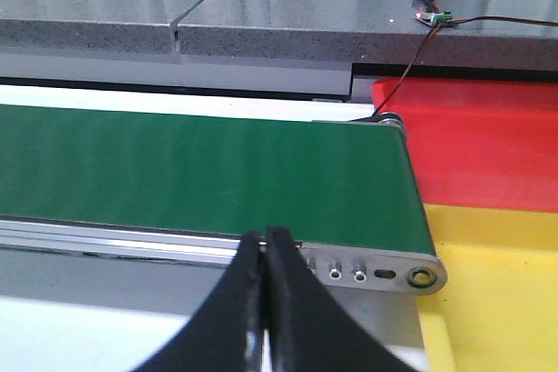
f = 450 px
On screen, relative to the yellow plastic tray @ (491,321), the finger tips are higher.
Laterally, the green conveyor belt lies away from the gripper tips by 0.045 meters to the right.
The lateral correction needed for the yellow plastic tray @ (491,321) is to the right.
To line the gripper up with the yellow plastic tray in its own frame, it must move 0.140 meters down.
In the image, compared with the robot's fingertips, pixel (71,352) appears lower.
